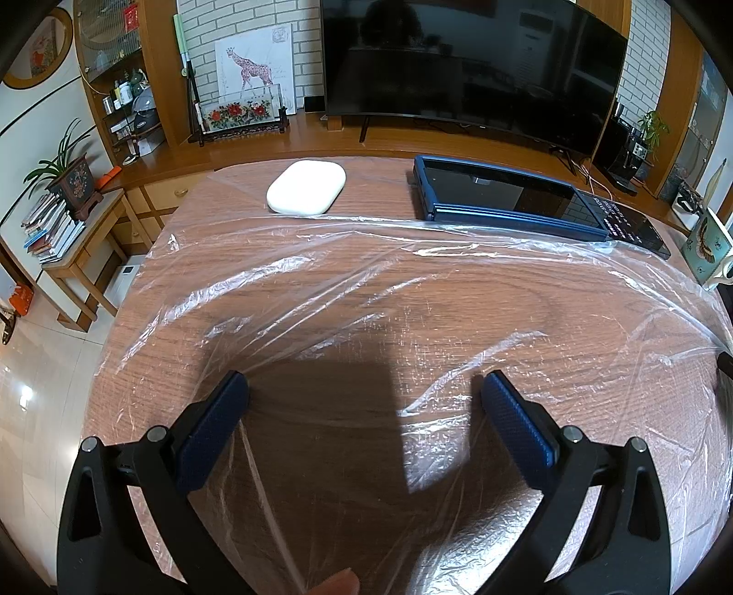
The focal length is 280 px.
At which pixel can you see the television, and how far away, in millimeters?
[472,69], 702 millimeters

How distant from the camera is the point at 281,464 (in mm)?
92

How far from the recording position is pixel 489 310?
5.26 inches

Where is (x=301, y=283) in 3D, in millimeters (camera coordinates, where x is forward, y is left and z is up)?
(142, 32, 8)

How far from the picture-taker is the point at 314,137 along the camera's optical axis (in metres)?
0.935

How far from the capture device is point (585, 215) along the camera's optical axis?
0.165 m

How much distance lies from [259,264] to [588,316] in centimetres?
19.7

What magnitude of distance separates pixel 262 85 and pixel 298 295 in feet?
4.645

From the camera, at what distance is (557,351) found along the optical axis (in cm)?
11.9

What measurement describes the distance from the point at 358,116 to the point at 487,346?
120.7 centimetres

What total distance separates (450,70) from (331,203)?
0.985m

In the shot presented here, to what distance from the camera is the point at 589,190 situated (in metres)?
0.834

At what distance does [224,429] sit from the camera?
8.3 cm

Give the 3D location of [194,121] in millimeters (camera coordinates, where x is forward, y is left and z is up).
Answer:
(975, 819, 861)

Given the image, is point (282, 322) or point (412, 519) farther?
point (282, 322)

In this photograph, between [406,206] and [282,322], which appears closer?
[282,322]

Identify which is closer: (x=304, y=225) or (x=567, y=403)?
(x=567, y=403)

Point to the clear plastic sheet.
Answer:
[412,293]

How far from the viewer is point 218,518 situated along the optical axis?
7.5 centimetres
